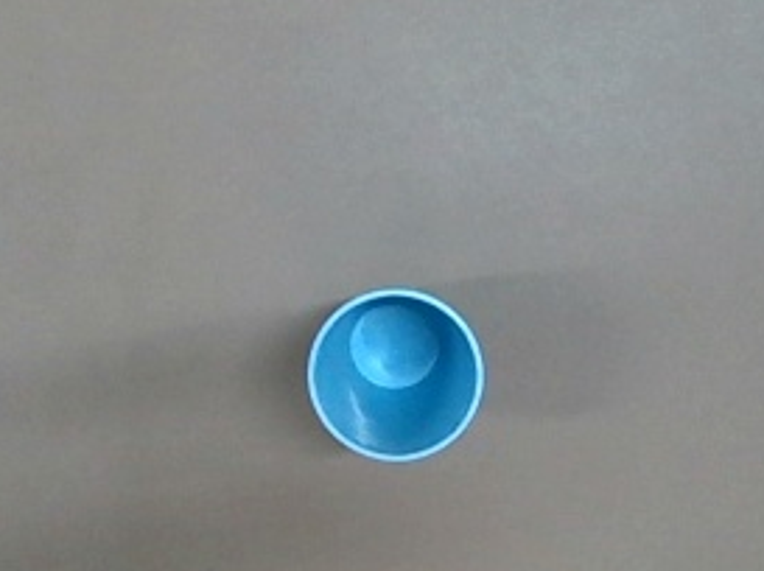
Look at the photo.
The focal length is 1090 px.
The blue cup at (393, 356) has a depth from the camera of 58.3 centimeters.
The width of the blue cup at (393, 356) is 9.1 centimeters.
